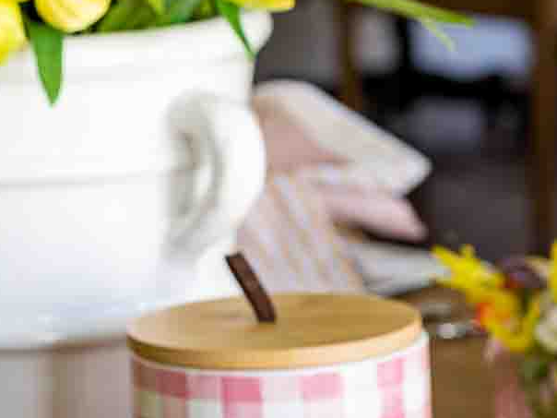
The wooden canister lid @ [279, 337] and the white ceramic urn @ [2, 242]: distance (millimetres)? A rough figure will do. Return JSON. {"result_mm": 149}
I need the length of the wooden canister lid @ [279, 337]. Report lengths in millimetres. A rough figure will do. Return JSON. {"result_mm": 105}
need width of the folded napkin @ [326, 191]
Report lengths in millimetres. A rough figure will do. Return JSON. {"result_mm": 105}
